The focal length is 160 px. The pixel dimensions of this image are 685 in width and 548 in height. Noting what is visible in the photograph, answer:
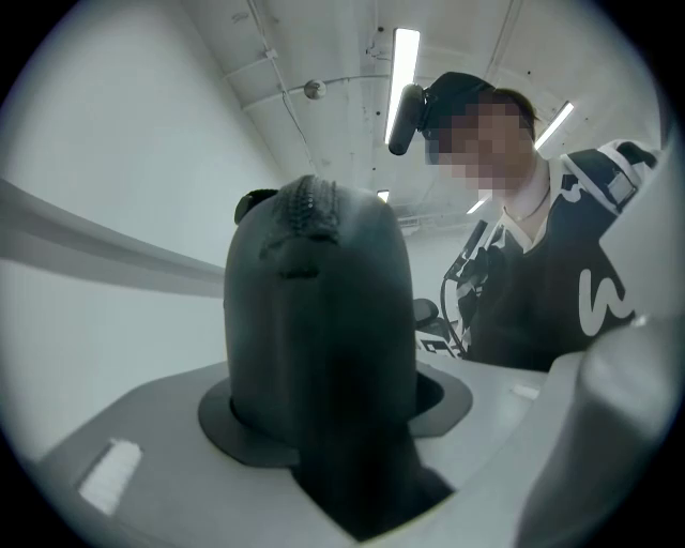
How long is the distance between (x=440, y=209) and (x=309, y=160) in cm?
367.6

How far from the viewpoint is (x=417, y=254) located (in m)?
4.363

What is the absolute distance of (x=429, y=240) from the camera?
14.545 ft

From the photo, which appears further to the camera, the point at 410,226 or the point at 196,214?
the point at 410,226

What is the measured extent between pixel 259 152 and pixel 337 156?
1.176m

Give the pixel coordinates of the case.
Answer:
(322,344)

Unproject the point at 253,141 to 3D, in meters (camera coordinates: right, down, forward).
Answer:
(-0.907, -1.349, 1.291)

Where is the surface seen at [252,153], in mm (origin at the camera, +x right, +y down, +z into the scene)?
(-878, -1172, 1279)

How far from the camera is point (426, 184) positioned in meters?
3.076

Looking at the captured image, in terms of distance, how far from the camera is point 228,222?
938 millimetres

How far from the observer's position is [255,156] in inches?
53.05

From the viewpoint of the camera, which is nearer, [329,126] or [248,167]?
[248,167]

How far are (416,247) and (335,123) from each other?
384.2 centimetres

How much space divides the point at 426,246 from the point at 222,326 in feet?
16.209

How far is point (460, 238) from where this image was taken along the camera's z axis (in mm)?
4221

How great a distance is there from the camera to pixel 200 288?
2.573 ft

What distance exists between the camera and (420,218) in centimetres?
442.0

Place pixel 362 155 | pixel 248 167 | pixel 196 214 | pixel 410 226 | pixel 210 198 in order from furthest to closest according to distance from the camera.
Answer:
pixel 410 226 > pixel 362 155 > pixel 248 167 > pixel 210 198 > pixel 196 214
